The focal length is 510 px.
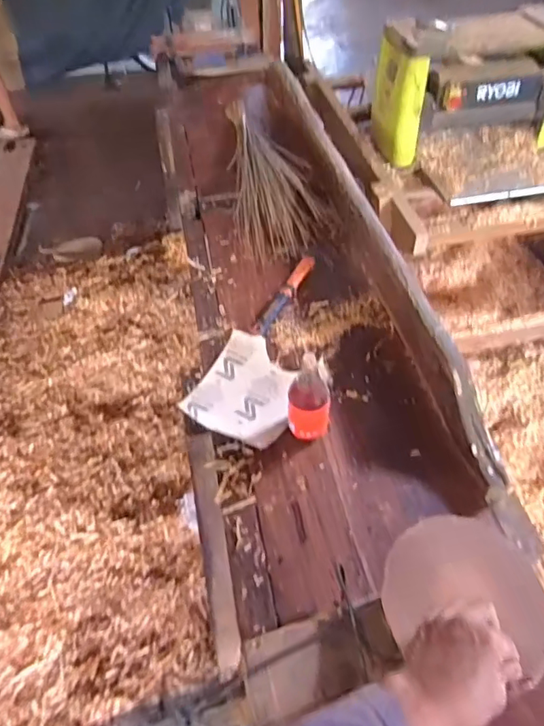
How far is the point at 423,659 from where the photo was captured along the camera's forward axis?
495 mm

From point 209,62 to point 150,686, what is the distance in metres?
2.093

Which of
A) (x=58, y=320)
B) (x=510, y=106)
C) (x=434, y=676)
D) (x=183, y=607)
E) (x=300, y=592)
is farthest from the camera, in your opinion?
(x=58, y=320)

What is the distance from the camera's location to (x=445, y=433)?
89.8cm

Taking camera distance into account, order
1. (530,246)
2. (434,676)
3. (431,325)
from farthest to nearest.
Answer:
(530,246) → (431,325) → (434,676)

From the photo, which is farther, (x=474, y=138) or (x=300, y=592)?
(x=474, y=138)

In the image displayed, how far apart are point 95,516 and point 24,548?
21.0 cm

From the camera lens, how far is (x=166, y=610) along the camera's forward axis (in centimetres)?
141.7

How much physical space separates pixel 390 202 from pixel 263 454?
2.836 feet

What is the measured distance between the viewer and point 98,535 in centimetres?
151.8

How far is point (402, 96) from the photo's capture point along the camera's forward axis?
1401 mm

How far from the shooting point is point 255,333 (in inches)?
41.17

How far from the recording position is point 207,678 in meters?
1.307

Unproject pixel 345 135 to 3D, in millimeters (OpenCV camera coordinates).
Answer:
(257, -791, 1683)

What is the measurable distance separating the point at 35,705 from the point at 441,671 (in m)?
1.226

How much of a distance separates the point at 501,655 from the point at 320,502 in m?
0.371

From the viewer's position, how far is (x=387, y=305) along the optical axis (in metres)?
1.094

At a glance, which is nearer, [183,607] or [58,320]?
[183,607]

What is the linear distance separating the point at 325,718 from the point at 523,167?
1.548 metres

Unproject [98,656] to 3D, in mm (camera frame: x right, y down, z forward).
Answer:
(-423, 706, 1371)

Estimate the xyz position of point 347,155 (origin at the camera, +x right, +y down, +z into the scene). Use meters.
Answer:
(0.251, -0.693, 1.623)

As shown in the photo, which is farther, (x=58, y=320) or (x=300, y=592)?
(x=58, y=320)

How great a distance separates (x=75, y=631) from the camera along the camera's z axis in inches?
55.77
